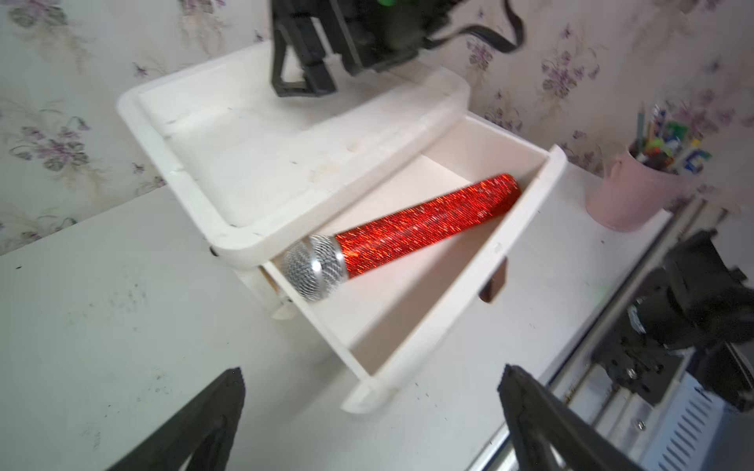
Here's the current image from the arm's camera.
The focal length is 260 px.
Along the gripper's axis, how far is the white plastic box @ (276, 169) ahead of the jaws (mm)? 152
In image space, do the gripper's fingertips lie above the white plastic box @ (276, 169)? no
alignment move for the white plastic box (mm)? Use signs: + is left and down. +78, -34
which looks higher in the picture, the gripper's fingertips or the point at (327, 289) the point at (327, 289)
